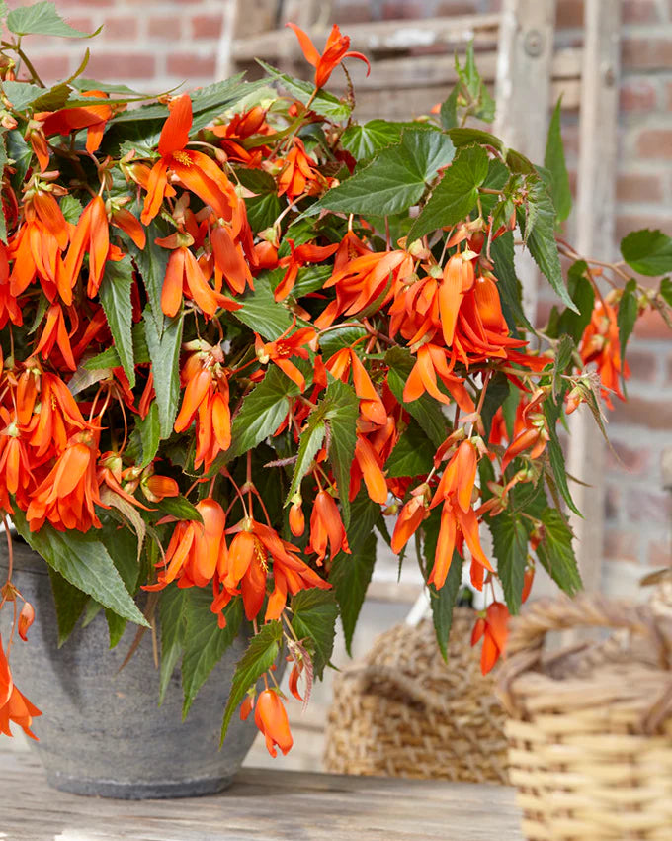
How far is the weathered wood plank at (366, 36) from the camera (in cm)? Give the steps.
Edge pixels: (232, 49), (498, 32)
Actual size ≈ 33.9 cm
Size in the image = √((498 − 232)² + (49 − 32)²) = 267 px
Focal length ≈ 3710 px
Depth = focal length × actual size ÷ size in the image = 3710 × 33.9 ÷ 267 = 471.0 cm
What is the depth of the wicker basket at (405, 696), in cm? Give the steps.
Edge pixels: (327, 718), (504, 718)
Actual size ≈ 21.0 cm
Size in the image = 504 − 327 = 177 px
Depth = focal length × actual size ÷ size in the image = 3710 × 21.0 ÷ 177 = 440.2 cm
